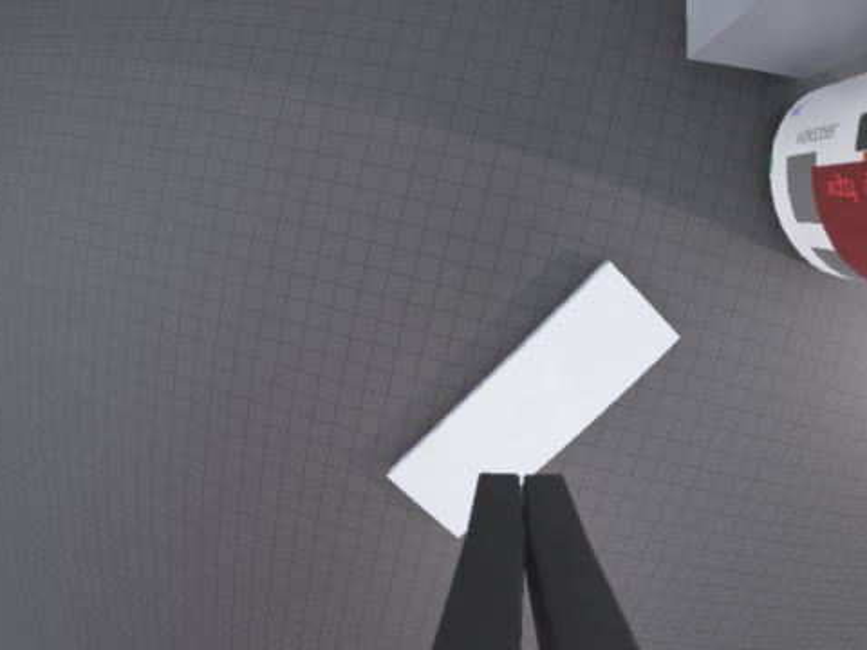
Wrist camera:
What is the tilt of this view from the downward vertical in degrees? ~13 degrees
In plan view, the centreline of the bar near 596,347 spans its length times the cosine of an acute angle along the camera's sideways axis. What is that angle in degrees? ~47 degrees
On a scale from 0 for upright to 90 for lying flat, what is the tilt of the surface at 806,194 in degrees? ~0 degrees
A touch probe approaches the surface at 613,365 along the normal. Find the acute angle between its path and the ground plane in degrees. ~90 degrees
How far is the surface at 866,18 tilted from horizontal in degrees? ~90 degrees
